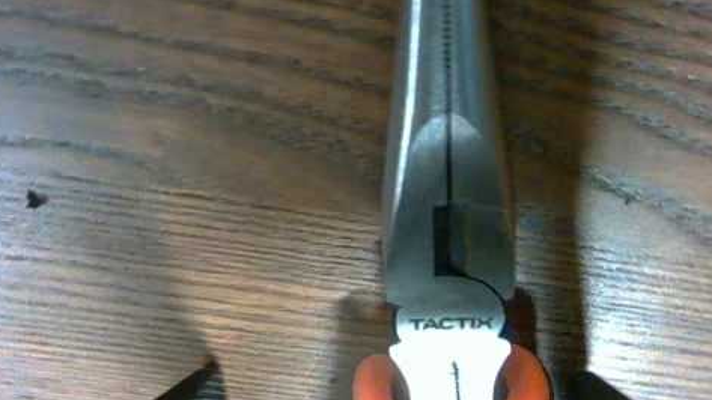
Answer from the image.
How far is the spot at (648, 248) from the spot at (354, 303)? In centimeters, please. Reply in plain English. -> The distance separating the spot at (648, 248) and the spot at (354, 303) is roughly 5.1 centimeters.
The spot at (638, 164) — depth? In centimeters, please. Reply in plain English. -> From the lens, the spot at (638, 164) is about 7.2 centimeters away.
Give the 3D distance separating the spot at (167, 232) and the spot at (181, 24). In centimeters, please. Reply in plain English. -> Measured in 3D, the distance from the spot at (167, 232) to the spot at (181, 24) is 3.3 centimeters.
Range to the spot at (167, 232)? In centimeters, please. Reply in plain English. -> Relative to the camera, the spot at (167, 232) sits at a depth of 8.3 centimeters.
Roughly how far is the spot at (638, 164) from the spot at (697, 142) in the actual scene? In centimeters, please. Reply in plain English. -> The straight-line distance between the spot at (638, 164) and the spot at (697, 142) is 0.9 centimeters.
